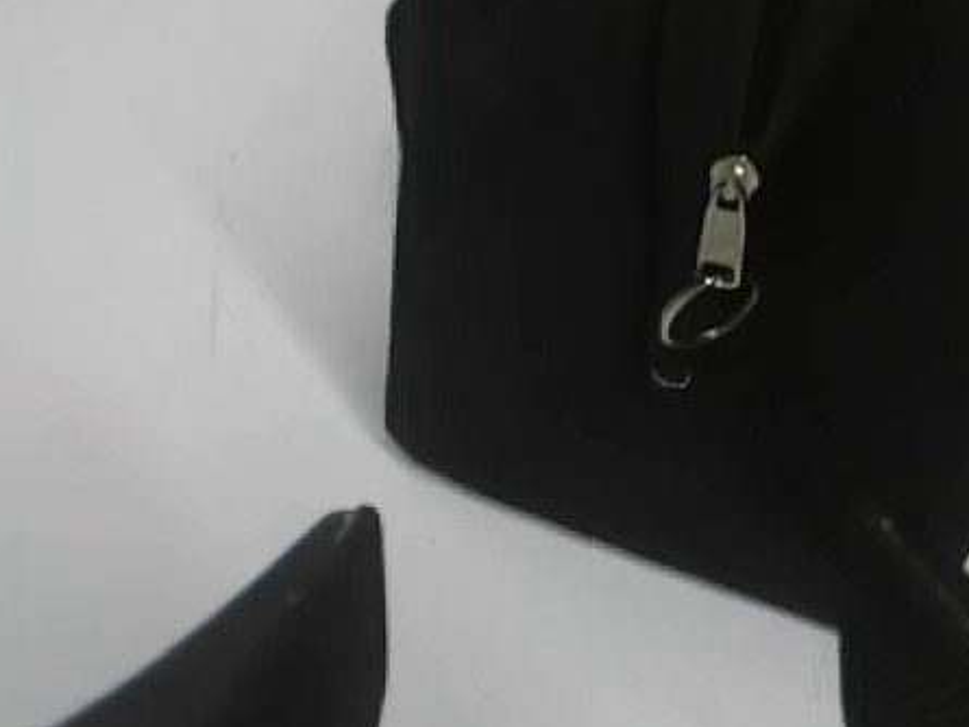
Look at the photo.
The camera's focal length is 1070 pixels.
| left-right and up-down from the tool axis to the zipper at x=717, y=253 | Right: 2.2 cm, up: 0.5 cm |
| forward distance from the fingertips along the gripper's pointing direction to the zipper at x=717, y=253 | 10.3 cm |
